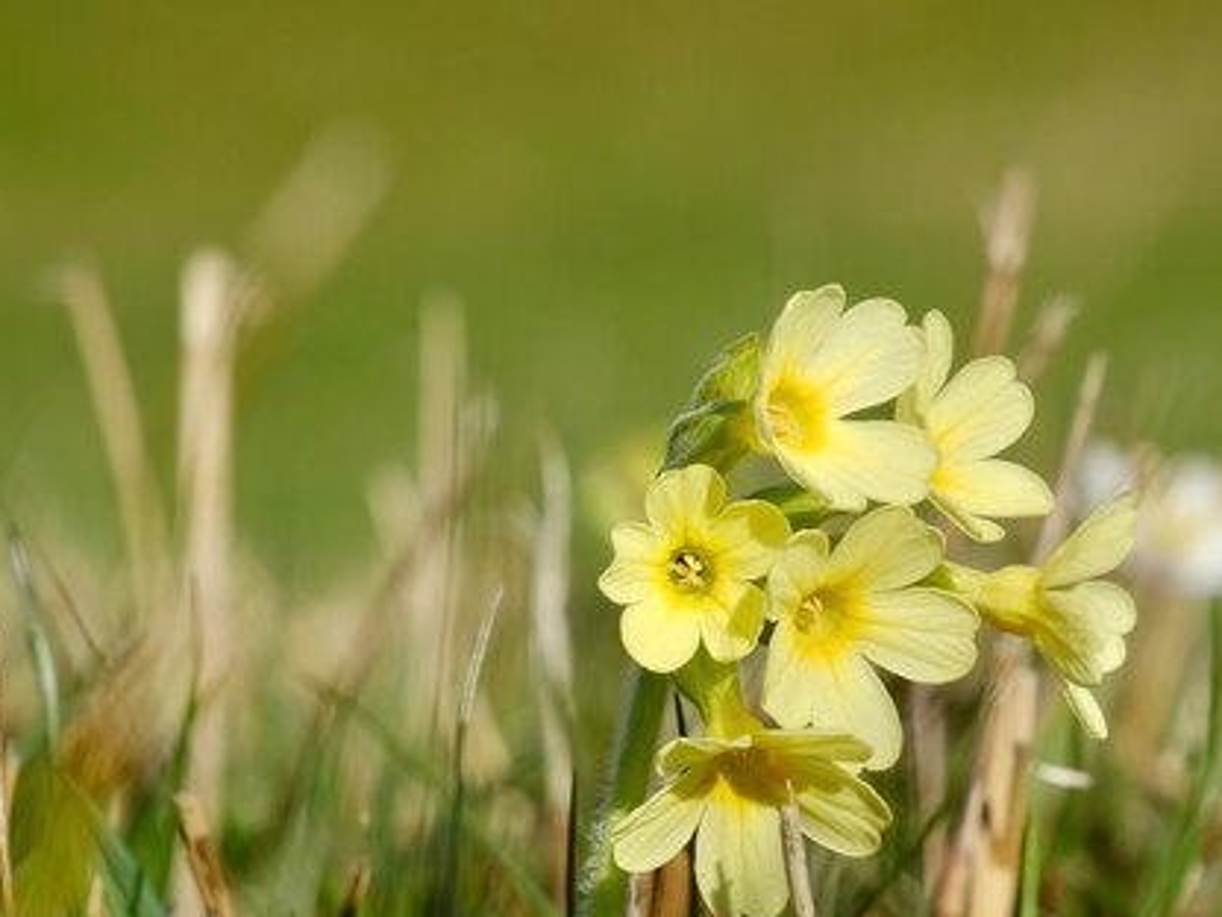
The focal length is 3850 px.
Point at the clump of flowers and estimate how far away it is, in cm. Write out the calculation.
Position in the image: (835, 580)
Endpoints: (700, 892), (947, 327)
Span in the image = √((947 − 700)² + (892 − 327)²) = 617 px
True span ≈ 5.6 cm
Distance from the camera = focal length × true span ÷ span in the image = 3850 × 5.6 ÷ 617 = 34.9 cm
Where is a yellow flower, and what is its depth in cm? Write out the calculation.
Position in the image: (750, 812)
Endpoints: (612, 844), (868, 786)
Span in the image = √((868 − 612)² + (844 − 786)²) = 262 px
True span ≈ 2.4 cm
Distance from the camera = focal length × true span ÷ span in the image = 3850 × 2.4 ÷ 262 = 35.3 cm
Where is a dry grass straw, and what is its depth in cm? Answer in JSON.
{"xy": [991, 803], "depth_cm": 43.1}
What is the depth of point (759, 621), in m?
0.344
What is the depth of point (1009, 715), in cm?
43.8
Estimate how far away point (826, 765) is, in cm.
34.3
